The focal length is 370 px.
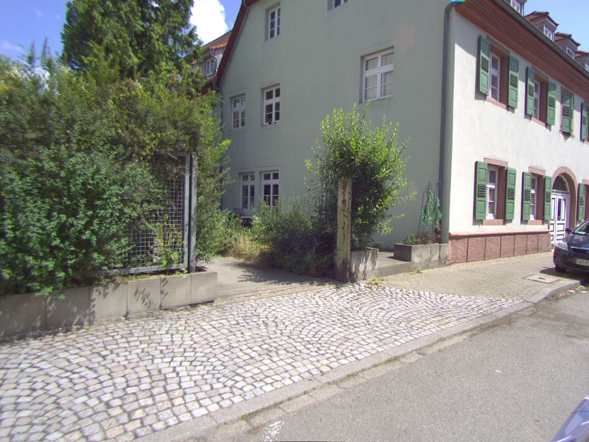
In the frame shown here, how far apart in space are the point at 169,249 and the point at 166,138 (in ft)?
4.70

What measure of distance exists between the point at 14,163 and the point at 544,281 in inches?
353

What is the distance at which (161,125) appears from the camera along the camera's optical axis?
4.69 metres

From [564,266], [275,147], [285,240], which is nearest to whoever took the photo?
[285,240]

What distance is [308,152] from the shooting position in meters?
12.8

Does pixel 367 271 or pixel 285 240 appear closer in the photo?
pixel 367 271

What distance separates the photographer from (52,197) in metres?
3.91

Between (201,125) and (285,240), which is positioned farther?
(285,240)

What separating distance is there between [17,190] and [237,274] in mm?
4176

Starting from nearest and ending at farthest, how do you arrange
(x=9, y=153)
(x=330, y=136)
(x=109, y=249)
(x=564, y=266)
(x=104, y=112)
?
(x=9, y=153) → (x=104, y=112) → (x=109, y=249) → (x=330, y=136) → (x=564, y=266)

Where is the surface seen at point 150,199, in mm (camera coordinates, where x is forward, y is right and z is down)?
(5629, -2195, -314)

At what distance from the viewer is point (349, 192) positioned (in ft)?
25.6

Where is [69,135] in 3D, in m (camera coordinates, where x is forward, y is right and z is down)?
(4.11, -2.50, -0.92)

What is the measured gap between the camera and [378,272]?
7503mm

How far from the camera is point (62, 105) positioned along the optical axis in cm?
387

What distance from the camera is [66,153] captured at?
3.88m

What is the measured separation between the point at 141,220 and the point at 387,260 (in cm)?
517

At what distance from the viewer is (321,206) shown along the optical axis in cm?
745

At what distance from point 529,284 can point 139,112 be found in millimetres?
7524

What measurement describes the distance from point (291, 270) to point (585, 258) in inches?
264

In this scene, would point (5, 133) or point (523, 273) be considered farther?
point (523, 273)

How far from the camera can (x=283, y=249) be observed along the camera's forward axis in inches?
319

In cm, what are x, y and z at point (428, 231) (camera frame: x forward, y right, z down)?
(967, 357, 27)
